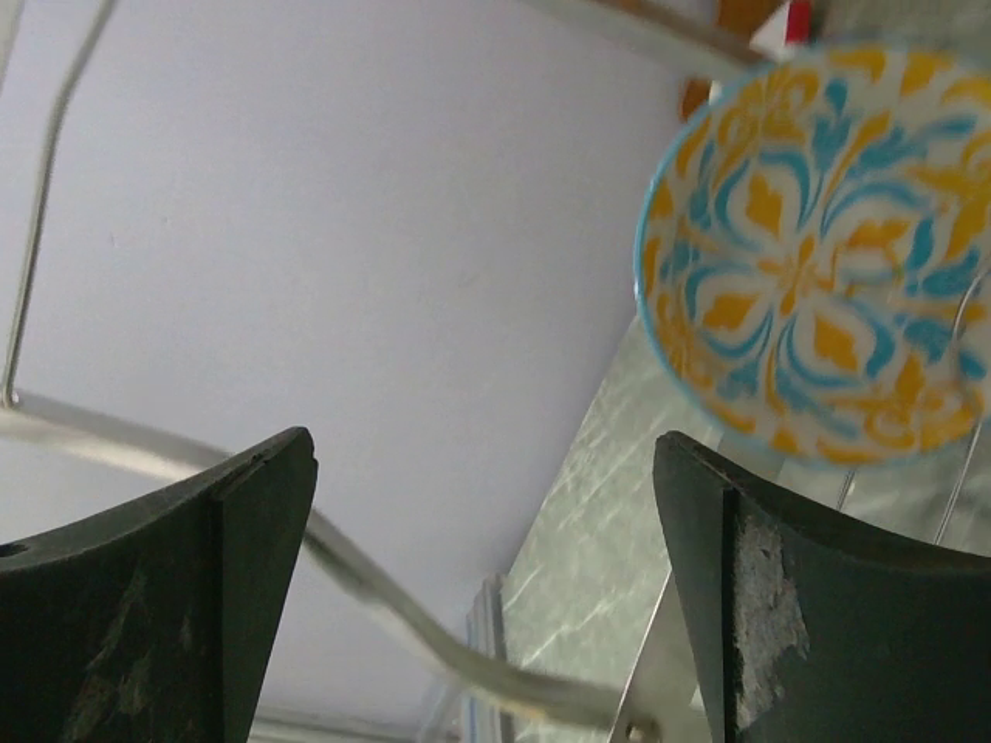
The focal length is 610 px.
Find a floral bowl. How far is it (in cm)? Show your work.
Location: (813, 246)
Edge pixels: (812, 50), (812, 458)
Apparent size = 458 - 50 = 408 px
Real size ≈ 11.9 cm
Distance from the camera = focal length * real size / apparent size = 610 * 11.9 / 408 = 17.8 cm
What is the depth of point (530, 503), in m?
0.677
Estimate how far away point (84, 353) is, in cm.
56.6
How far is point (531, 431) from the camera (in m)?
0.637
